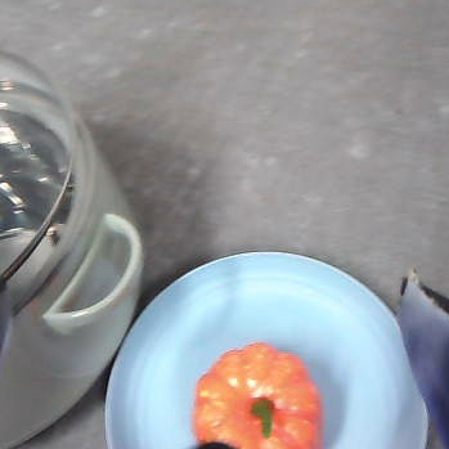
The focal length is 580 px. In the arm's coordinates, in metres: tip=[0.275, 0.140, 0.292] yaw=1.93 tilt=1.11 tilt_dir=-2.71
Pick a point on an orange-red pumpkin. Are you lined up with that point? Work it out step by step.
Orange-red pumpkin: at (259, 405)
Where the gripper would land if lowered vertically: below the image
Error right in the image ≈ 0.003 m
Error up in the image ≈ 0.053 m
Image right, in the arm's axes = (cos(yaw), sin(yaw)) = (cos(1.93), sin(1.93)) = (-0.352, 0.936)
Image up, in the arm's axes = (-sin(yaw), cos(yaw)) = (-0.936, -0.352)
Move = error right × image right + error up × image up = 0.003 × (-0.352, 0.936) + 0.053 × (-0.936, -0.352) = (-0.051, -0.016) m
New position = tip + move = (0.275, 0.140) + (-0.051, -0.016) = (0.224, 0.124) m
Distance to move = √((-0.051)² + (-0.016)²) = 0.053 m
Lined up (within 0.02 m)? 0.053 ≥ 0.02, so no
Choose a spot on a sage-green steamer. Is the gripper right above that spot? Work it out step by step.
Sage-green steamer: at (75, 297)
Where the gripper would land if lowered vertically: below the image
Error right in the image ≈ -0.095 m
Error up in the image ≈ 0.098 m
Image right, in the arm's axes = (cos(yaw), sin(yaw)) = (cos(1.93), sin(1.93)) = (-0.352, 0.936)
Image up, in the arm's axes = (-sin(yaw), cos(yaw)) = (-0.936, -0.352)
Move = error right × image right + error up × image up = -0.095 × (-0.352, 0.936) + 0.098 × (-0.936, -0.352) = (-0.058, -0.123) m
New position = tip + move = (0.275, 0.140) + (-0.058, -0.123) = (0.217, 0.017) m
Distance to move = √((-0.058)² + (-0.123)²) = 0.136 m
Lined up (within 0.02 m)? 0.136 ≥ 0.02, so no
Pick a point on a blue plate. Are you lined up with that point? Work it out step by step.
Blue plate: at (337, 324)
Where the gripper would land if lowered vertically: below the image
Error right in the image ≈ 0.059 m
Error up in the image ≈ 0.125 m
Image right, in the arm's axes = (cos(yaw), sin(yaw)) = (cos(1.93), sin(1.93)) = (-0.352, 0.936)
Image up, in the arm's axes = (-sin(yaw), cos(yaw)) = (-0.936, -0.352)
Move = error right × image right + error up × image up = 0.059 × (-0.352, 0.936) + 0.125 × (-0.936, -0.352) = (-0.138, 0.011) m
New position = tip + move = (0.275, 0.140) + (-0.138, 0.011) = (0.137, 0.151) m
Distance to move = √((-0.138)² + 0.011²) = 0.138 m
Lined up (within 0.02 m)? 0.138 ≥ 0.02, so no
